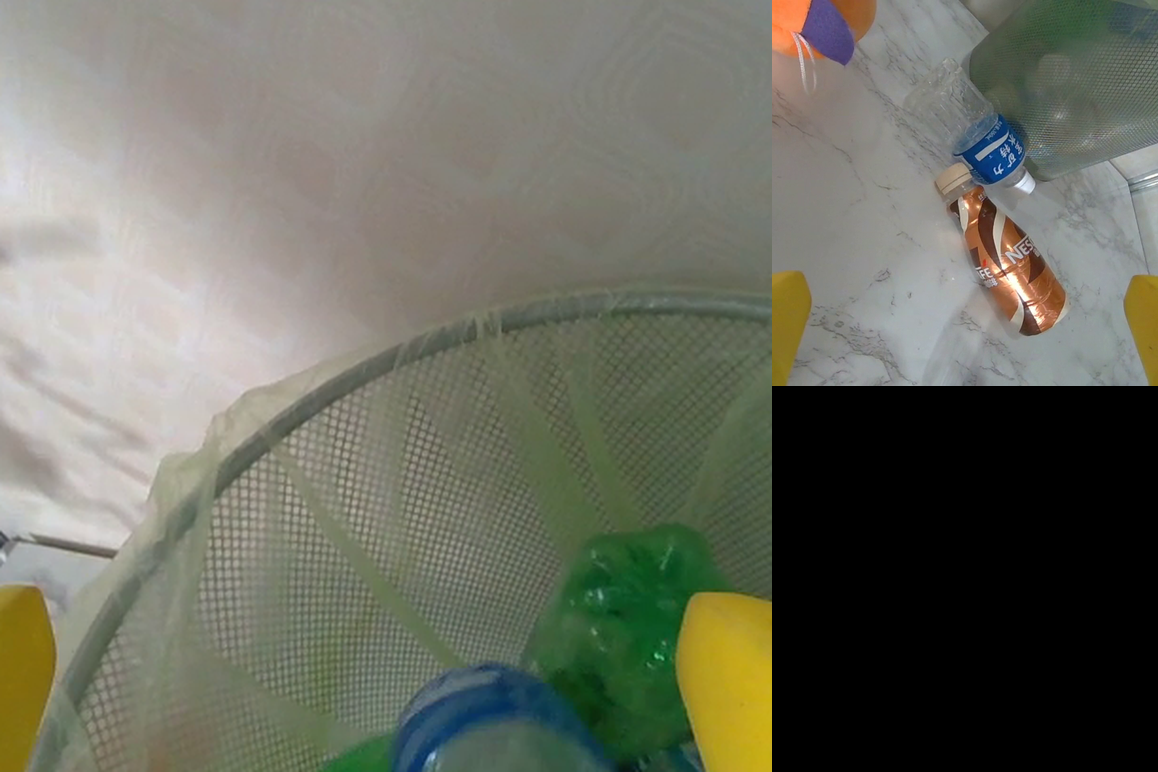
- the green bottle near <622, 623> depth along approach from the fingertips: 9.8 centimetres.
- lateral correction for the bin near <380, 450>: 0.5 centimetres right.
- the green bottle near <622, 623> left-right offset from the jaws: 7.7 centimetres right.
